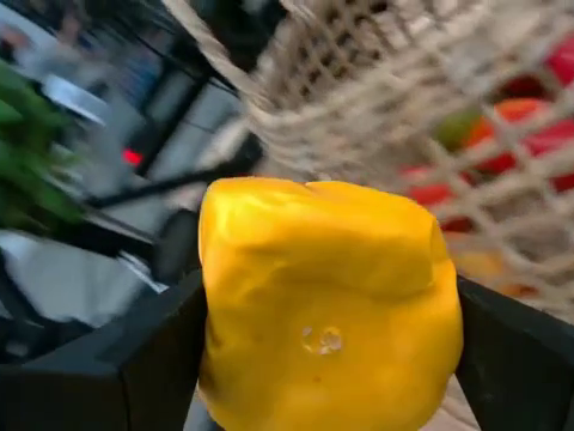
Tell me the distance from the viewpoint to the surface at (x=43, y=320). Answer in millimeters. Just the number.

681

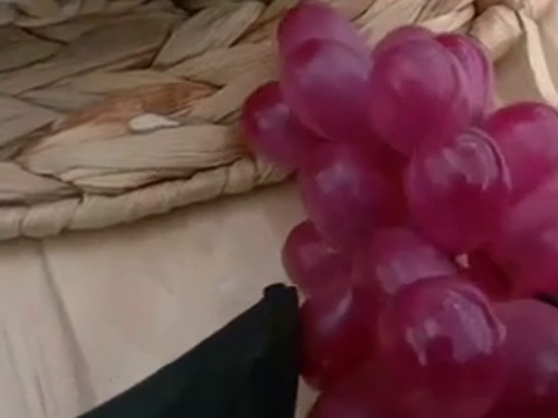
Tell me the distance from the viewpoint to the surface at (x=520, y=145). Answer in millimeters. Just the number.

93

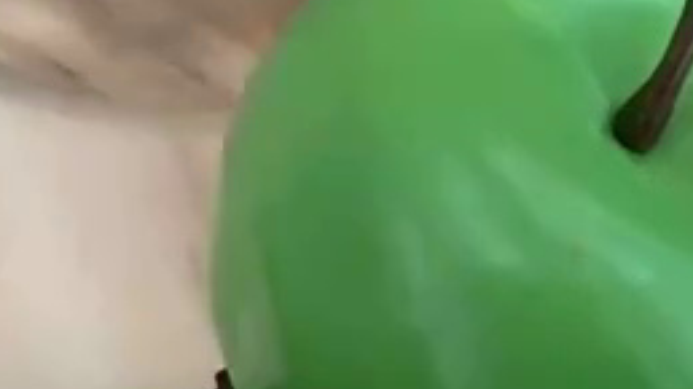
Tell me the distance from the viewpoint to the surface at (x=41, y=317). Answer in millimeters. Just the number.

268

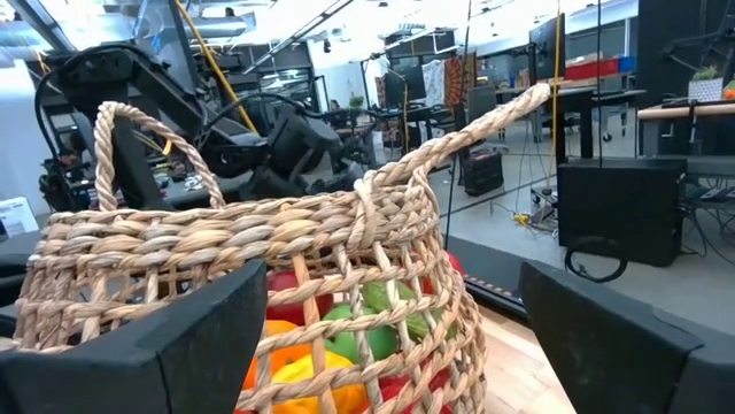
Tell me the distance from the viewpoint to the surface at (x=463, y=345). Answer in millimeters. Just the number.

216

